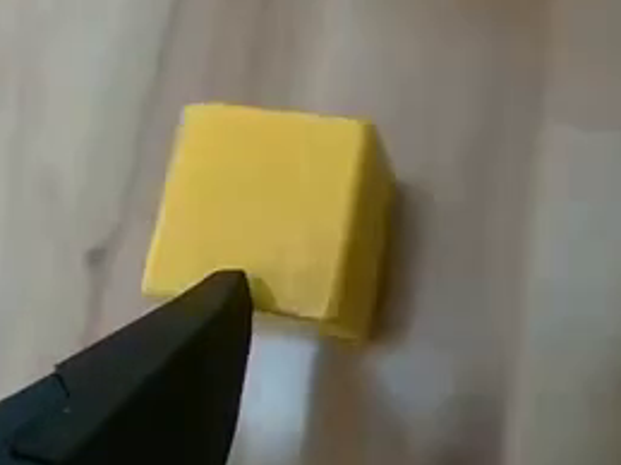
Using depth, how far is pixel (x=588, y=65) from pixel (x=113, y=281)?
I'd say 96 mm.

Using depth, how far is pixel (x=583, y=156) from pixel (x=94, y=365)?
I'd say 92 mm.

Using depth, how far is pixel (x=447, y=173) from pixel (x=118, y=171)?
I'd say 63 mm.

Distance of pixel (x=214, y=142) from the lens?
117 mm or so.

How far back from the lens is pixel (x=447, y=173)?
138 mm or so.

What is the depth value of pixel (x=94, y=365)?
It's 79 mm away.

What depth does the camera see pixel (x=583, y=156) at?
I'd estimate 133 mm.

